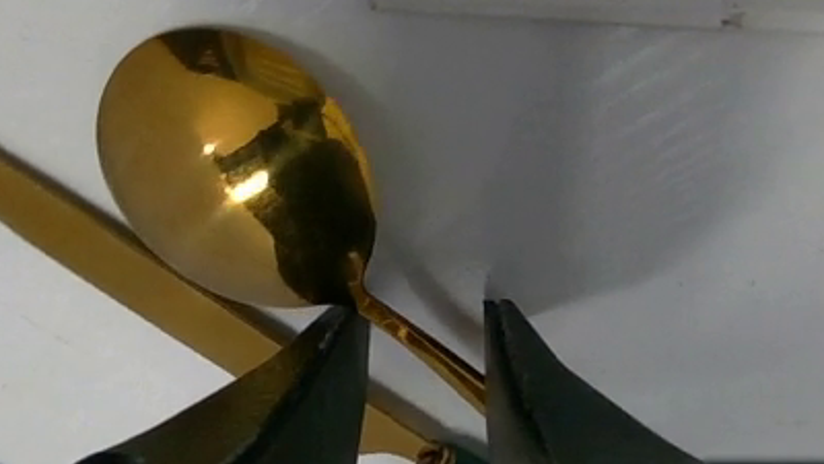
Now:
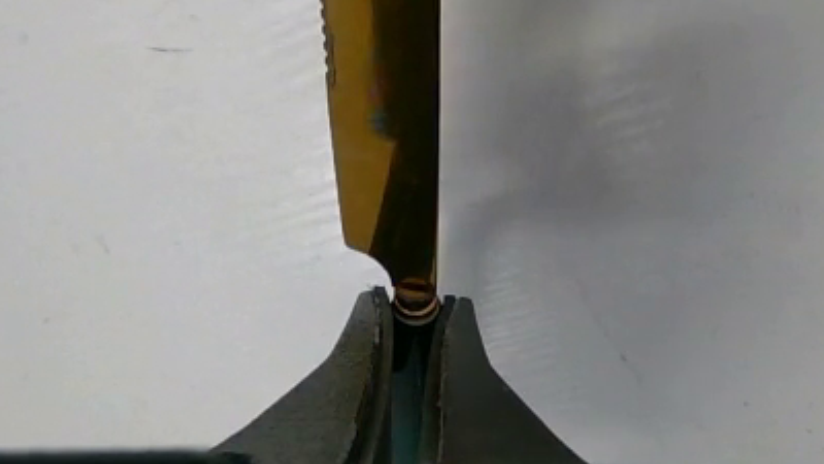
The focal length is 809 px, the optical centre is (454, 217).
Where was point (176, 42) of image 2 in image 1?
out of view
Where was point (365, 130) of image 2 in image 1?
moved
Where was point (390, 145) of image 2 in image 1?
moved
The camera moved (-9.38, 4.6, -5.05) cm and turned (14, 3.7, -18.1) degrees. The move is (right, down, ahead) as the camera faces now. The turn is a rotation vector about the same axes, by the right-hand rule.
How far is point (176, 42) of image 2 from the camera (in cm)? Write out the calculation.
Match in image 1: out of view, so can't triangulate
Estimated depth ≈ 18.8 cm
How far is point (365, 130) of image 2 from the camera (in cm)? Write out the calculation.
Match in image 1: it moved, so can't triangulate
Estimated depth ≈ 11.6 cm
